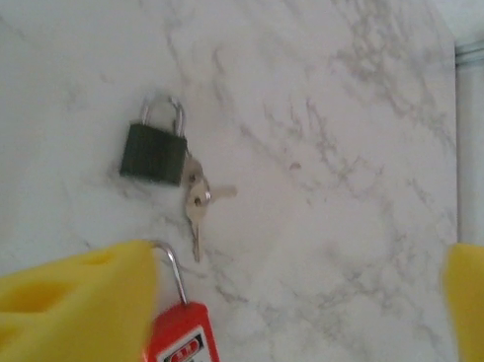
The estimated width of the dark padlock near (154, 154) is 3.0 cm.
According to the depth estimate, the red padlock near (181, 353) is 18.7 cm from the camera.
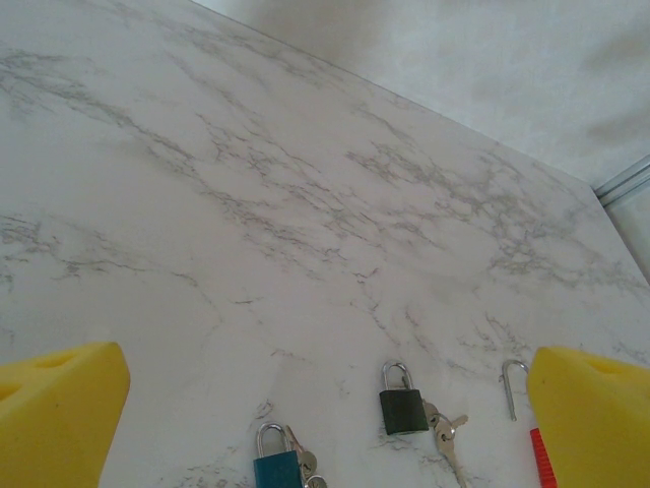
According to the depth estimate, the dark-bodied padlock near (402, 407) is 27.2 cm from the camera.
